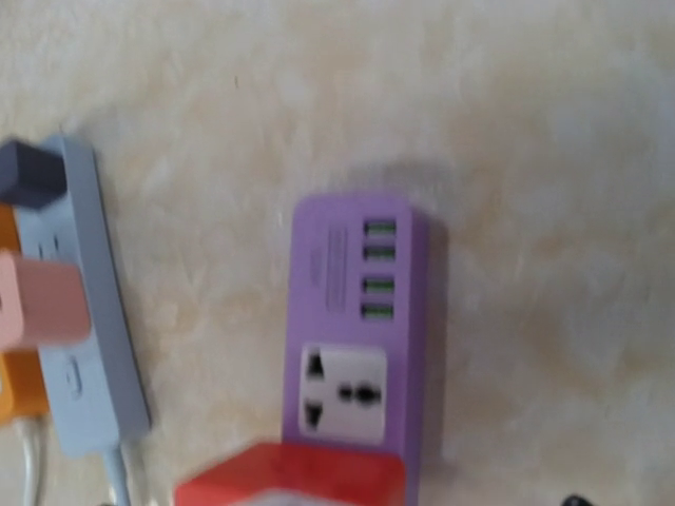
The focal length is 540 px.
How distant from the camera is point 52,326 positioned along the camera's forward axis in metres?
0.22

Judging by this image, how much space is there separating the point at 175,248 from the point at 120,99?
0.334 ft

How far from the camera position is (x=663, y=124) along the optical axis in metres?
0.20

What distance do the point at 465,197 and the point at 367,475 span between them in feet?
0.39

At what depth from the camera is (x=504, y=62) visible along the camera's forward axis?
8.72 inches

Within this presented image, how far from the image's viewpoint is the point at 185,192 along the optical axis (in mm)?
270

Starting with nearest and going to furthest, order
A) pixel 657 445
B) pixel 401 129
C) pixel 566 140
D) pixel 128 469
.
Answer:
1. pixel 657 445
2. pixel 566 140
3. pixel 401 129
4. pixel 128 469

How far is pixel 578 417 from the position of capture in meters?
0.19

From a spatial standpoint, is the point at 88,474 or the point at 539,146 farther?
the point at 88,474

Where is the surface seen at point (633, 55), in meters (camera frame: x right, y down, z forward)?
(0.127, -0.084, 0.202)

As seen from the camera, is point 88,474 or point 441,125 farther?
point 88,474

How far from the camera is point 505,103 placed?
219mm

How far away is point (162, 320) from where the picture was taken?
265 millimetres

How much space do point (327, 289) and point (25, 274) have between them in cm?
13.5

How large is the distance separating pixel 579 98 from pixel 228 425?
0.21 meters

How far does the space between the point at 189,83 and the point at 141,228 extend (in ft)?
0.27

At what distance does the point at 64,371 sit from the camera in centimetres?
24.9

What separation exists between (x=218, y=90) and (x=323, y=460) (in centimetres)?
19.1

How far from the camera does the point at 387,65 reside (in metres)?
0.24

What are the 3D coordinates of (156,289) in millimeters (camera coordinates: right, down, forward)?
(-90, 18, 269)

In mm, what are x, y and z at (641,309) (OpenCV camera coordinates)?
(120, 22, 191)

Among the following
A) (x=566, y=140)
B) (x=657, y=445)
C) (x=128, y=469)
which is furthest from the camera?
(x=128, y=469)
